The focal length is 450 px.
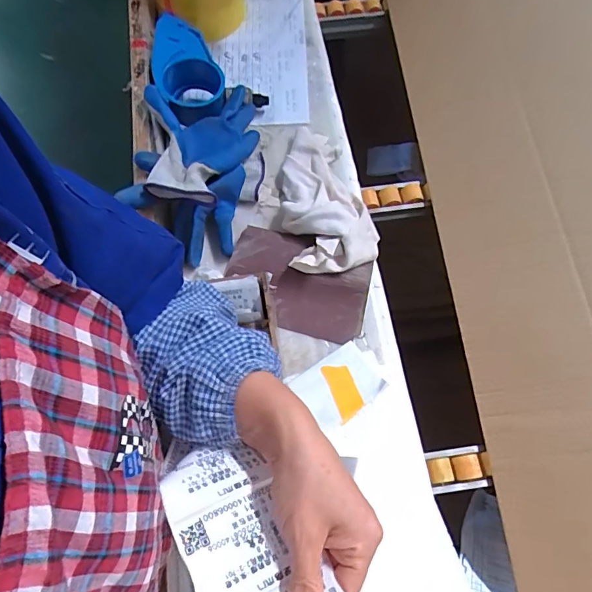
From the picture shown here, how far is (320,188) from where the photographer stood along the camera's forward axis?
53.0cm

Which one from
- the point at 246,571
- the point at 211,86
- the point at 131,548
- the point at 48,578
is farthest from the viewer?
the point at 211,86

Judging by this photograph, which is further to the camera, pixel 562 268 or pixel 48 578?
pixel 562 268

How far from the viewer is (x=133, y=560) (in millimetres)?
231

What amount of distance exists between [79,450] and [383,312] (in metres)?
0.356

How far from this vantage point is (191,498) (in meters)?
0.289

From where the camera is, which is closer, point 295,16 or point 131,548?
point 131,548

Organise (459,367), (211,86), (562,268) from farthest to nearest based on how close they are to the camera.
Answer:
(459,367) > (211,86) > (562,268)

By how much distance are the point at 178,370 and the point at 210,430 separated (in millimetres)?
50

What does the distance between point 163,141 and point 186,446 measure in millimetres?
382

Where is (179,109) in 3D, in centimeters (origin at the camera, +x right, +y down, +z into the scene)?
(-13.8, -21.9, 54.8)

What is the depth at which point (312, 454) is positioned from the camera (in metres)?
0.277

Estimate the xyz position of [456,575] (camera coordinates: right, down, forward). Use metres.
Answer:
(0.132, 0.230, 0.353)

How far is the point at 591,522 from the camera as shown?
0.413 m

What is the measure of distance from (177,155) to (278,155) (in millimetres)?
145

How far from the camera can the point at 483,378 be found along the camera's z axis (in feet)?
1.598

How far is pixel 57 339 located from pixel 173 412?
0.129m

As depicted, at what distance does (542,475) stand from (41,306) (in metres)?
0.462

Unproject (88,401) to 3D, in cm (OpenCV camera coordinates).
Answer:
(-10.1, 5.2, 21.6)

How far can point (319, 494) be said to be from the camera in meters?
0.267

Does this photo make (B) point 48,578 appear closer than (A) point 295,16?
Yes

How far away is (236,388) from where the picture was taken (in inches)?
12.25

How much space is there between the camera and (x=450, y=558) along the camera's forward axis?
360 mm
